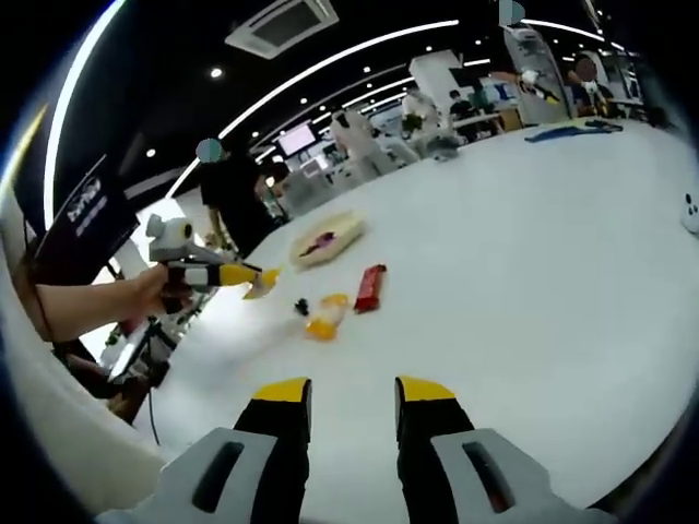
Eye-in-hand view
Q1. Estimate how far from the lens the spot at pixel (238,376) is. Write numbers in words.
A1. Thirty centimetres

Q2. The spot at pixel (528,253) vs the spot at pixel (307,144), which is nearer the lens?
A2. The spot at pixel (528,253)

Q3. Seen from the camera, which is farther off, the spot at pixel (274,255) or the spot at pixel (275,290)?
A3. The spot at pixel (274,255)

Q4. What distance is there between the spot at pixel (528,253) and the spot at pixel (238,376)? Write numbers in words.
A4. Forty-three centimetres

